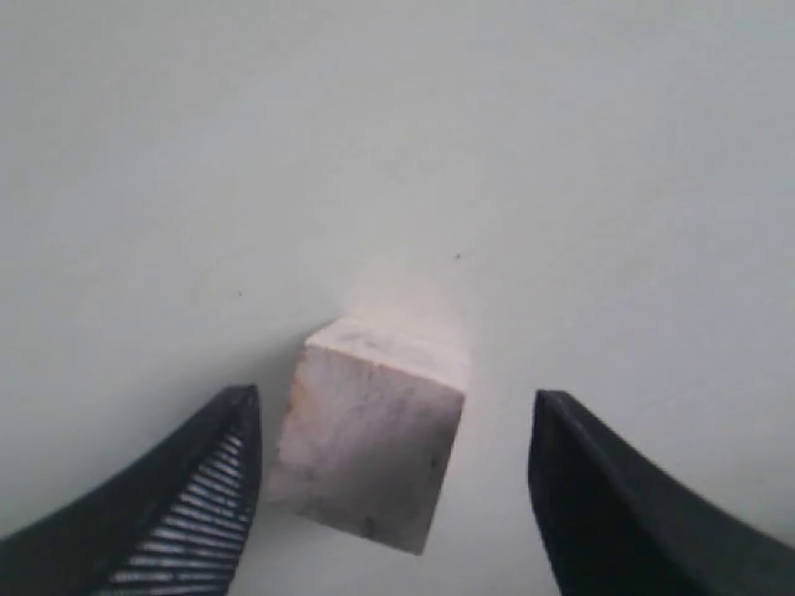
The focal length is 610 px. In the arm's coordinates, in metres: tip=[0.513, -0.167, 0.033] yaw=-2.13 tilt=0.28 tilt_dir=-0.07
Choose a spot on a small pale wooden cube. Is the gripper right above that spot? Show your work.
Small pale wooden cube: at (377, 397)
Going straight down, the gripper lands at: (409, 415)
Offset right in the picture ≈ -0.007 m
Offset up in the picture ≈ 0.003 m
Picture right, in the arm's axes = (cos(yaw), sin(yaw)) = (cos(-2.13), sin(-2.13)) = (-0.531, -0.848)
Picture up, in the arm's axes = (-sin(yaw), cos(yaw)) = (0.848, -0.531)
Move = offset right * picture right + offset up * picture up = -0.007 * (-0.531, -0.848) + 0.003 * (0.848, -0.531) = (0.006, 0.004) m
New position = tip + move = (0.513, -0.167) + (0.006, 0.004) = (0.519, -0.163) m
Length of the move = sqrt(0.006^2 + 0.004^2) = 0.007 m
Lined up (within 0.02 m)? 0.007 < 0.02, so yes
